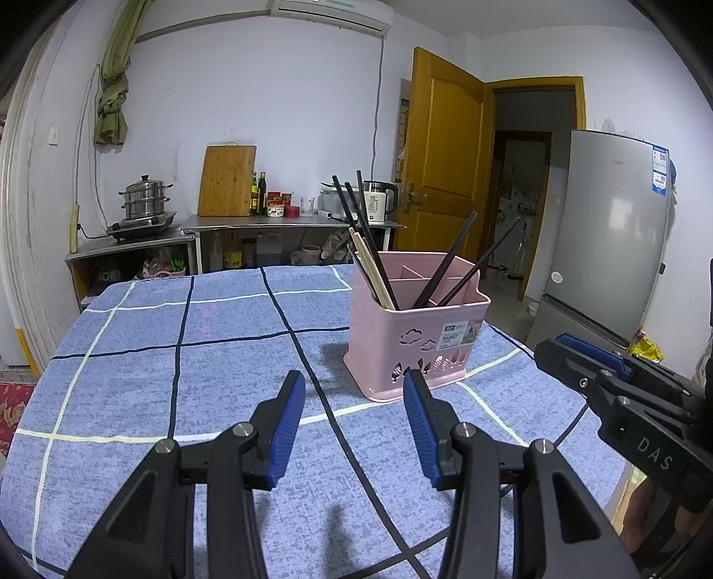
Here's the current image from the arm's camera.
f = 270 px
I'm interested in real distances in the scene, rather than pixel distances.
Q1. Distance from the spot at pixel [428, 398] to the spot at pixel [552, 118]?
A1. Around 3408 mm

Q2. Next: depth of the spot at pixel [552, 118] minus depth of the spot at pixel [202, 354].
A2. Around 1495 mm

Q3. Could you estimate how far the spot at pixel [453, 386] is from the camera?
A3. Around 312 mm

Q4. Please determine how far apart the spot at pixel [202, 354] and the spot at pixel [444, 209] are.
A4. Around 1756 mm

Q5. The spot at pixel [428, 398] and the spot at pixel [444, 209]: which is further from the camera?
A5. The spot at pixel [444, 209]

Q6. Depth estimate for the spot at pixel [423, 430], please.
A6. Around 84 mm

